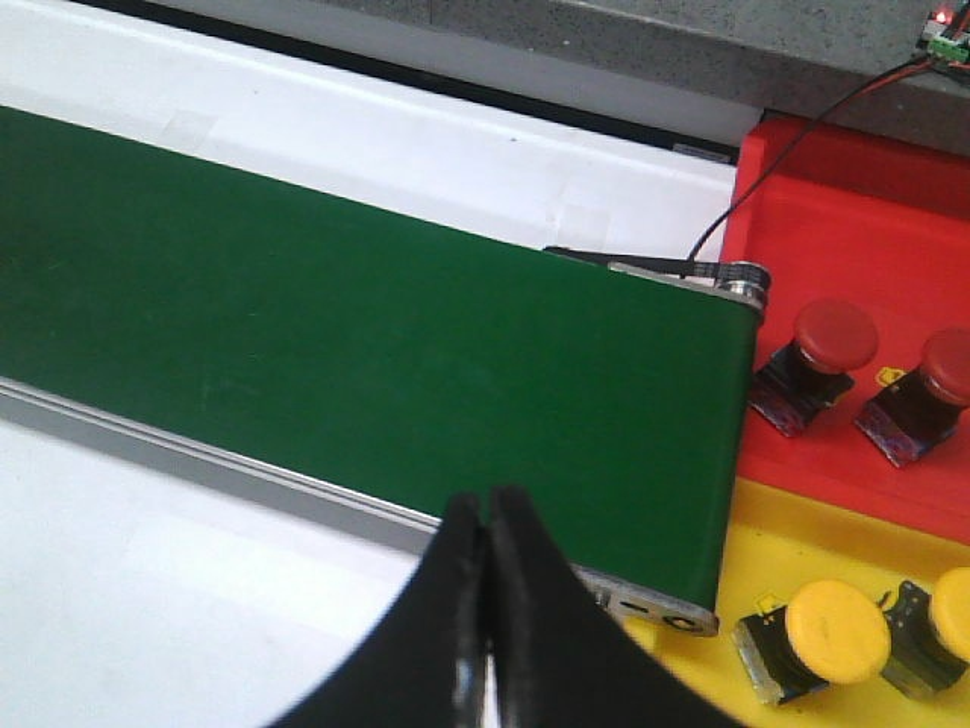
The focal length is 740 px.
Which direction, right or left, do you sweep the yellow button at (837, 628) to get it closer to the gripper, as the camera sees it? left
Would tapping the yellow tray at (790, 539) from the left move it closer to the middle of the image? no
